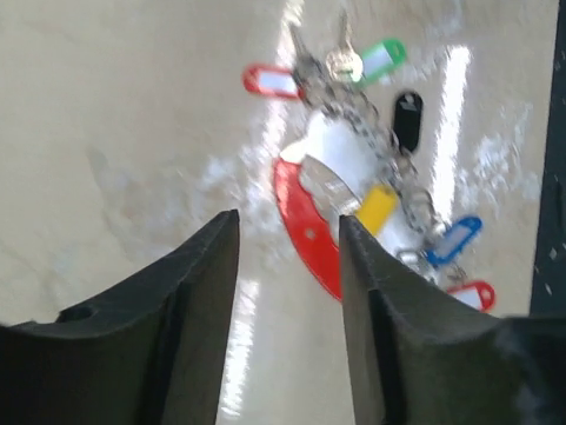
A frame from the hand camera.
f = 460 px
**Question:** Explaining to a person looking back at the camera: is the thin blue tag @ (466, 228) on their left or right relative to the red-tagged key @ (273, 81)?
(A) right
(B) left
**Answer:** B

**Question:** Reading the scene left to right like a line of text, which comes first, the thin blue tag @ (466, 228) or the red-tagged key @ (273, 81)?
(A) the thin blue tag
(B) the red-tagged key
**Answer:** B

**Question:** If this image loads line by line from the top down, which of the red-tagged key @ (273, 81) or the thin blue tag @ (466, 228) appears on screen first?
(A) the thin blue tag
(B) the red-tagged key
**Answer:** B

